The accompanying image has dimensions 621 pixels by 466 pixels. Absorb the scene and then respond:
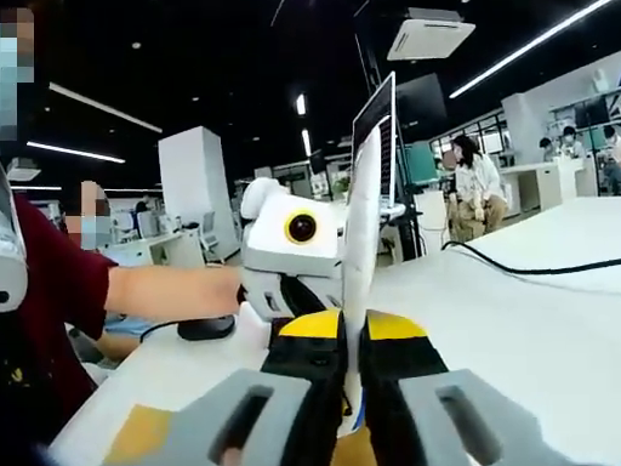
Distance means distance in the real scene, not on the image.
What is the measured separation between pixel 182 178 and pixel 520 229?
14.372ft

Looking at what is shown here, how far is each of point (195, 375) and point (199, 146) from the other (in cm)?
421.1

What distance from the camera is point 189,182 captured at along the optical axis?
12.578 ft

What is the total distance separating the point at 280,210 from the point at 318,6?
1.978 feet

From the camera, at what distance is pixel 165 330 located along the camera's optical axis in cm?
38.2

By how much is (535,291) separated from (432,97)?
1.705 meters

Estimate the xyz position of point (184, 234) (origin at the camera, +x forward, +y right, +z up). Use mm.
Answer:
(3316, -1778, -67)

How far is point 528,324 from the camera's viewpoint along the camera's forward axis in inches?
7.14

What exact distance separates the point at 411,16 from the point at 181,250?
4097 millimetres

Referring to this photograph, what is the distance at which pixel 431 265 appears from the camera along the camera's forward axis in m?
0.448

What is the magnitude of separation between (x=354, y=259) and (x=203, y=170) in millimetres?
4223

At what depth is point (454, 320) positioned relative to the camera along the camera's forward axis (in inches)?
9.87

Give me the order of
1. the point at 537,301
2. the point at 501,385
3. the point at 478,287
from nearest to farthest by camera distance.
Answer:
the point at 501,385 → the point at 537,301 → the point at 478,287

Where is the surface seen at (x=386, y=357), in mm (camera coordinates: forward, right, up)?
(79, 24, -44)

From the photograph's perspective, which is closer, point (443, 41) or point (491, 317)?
point (491, 317)

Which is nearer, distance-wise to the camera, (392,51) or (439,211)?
(439,211)

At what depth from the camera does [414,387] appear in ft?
0.197

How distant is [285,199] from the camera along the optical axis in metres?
0.200

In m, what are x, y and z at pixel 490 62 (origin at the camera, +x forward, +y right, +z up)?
(2.615, 2.784, 2.662)

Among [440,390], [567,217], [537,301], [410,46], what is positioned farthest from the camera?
[410,46]

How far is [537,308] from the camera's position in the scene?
19.4 centimetres

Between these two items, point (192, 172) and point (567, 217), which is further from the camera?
point (192, 172)

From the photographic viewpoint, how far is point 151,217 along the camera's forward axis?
339.9 cm
